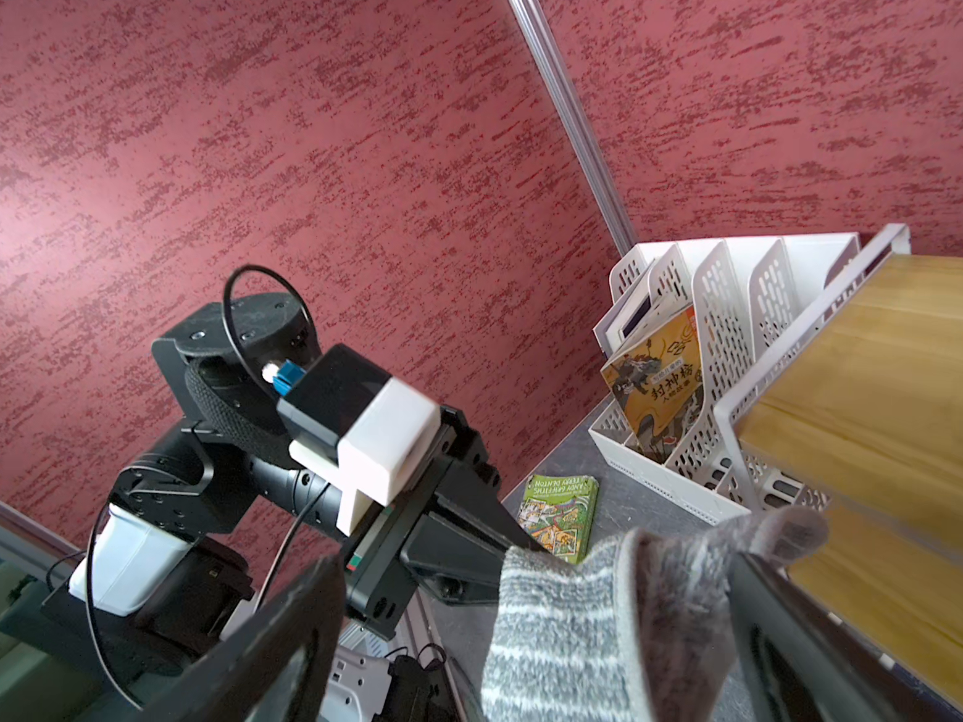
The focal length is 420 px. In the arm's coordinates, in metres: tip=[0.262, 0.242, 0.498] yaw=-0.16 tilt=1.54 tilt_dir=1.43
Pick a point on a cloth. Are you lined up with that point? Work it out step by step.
Cloth: pixel (612, 640)
Going straight down, the gripper lands at: (633, 705)
Error right in the image ≈ -0.004 m
Error up in the image ≈ 0.018 m
Image right, in the arm's axes = (cos(yaw), sin(yaw)) = (cos(-0.16), sin(-0.16)) = (0.987, -0.159)
Image up, in the arm's axes = (-sin(yaw), cos(yaw)) = (0.159, 0.987)
Move = error right · image right + error up · image up = -0.004 · (0.987, -0.159) + 0.018 · (0.159, 0.987) = (-0.001, 0.018) m
Target = tip + move = (0.262, 0.242) + (-0.001, 0.018) = (0.261, 0.260) m
Length of the move = √((-0.001)² + 0.018²) = 0.018 m
Lined up (within 0.02 m)? 0.018 < 0.02, so yes
